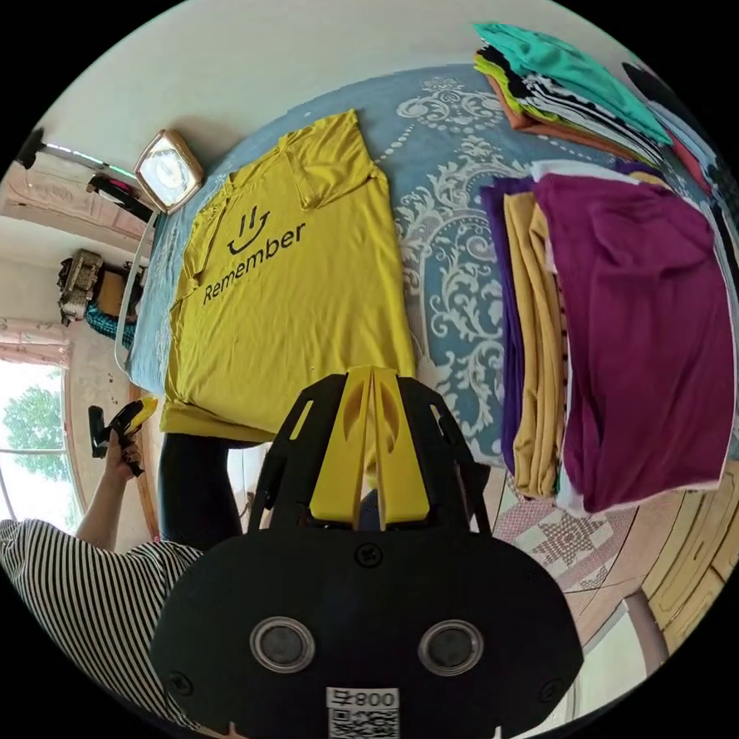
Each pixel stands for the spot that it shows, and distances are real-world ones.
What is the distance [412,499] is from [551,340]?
0.672 feet

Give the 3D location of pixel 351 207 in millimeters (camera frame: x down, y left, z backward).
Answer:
(-266, 30, -331)

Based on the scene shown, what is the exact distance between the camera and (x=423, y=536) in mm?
47

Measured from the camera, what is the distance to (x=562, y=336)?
0.181 m

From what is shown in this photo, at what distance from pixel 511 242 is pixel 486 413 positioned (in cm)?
19.9

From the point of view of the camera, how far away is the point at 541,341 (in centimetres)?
19.2

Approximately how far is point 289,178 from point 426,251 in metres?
0.398

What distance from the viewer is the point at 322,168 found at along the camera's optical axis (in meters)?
0.363

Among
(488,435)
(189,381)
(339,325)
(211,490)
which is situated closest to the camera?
(488,435)

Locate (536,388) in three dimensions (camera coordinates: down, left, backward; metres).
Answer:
(0.017, -0.160, -0.189)

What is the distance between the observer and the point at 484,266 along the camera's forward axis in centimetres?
24.8

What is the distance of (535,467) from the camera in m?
0.171

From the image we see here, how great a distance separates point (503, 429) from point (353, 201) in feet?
1.312

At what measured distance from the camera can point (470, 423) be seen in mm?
232

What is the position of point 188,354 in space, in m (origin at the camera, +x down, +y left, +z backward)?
(-0.042, 0.467, -0.493)

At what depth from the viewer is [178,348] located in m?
0.524

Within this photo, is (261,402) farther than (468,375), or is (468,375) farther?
(261,402)

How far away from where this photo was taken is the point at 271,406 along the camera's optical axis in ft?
1.126

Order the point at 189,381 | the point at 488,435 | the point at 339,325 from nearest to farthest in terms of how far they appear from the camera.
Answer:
the point at 488,435 < the point at 339,325 < the point at 189,381

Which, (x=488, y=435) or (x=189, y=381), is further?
(x=189, y=381)

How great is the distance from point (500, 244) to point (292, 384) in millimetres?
330

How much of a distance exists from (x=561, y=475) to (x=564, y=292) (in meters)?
0.164

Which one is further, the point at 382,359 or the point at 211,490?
the point at 211,490
